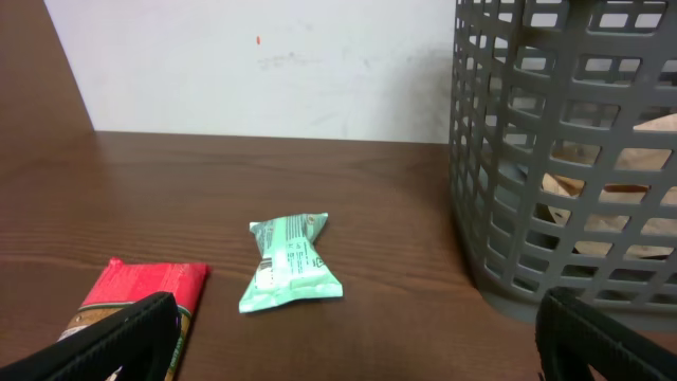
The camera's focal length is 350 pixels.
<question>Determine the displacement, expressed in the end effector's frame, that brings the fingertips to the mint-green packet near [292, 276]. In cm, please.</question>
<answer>left 4.1 cm, down 12.5 cm, forward 16.4 cm</answer>
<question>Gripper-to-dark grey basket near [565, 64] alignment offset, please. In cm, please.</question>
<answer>right 11.5 cm, up 5.4 cm</answer>
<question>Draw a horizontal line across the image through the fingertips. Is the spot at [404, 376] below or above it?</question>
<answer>below</answer>
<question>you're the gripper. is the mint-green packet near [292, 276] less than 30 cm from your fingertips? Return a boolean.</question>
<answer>true</answer>
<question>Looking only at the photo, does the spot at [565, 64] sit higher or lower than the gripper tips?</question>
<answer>higher</answer>
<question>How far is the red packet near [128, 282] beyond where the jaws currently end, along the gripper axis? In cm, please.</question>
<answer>approximately 16.1 cm</answer>
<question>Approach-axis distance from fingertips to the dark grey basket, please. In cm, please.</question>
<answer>approximately 11.3 cm</answer>
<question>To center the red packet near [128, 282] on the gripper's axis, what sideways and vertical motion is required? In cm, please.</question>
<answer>left 18.5 cm, down 13.1 cm</answer>
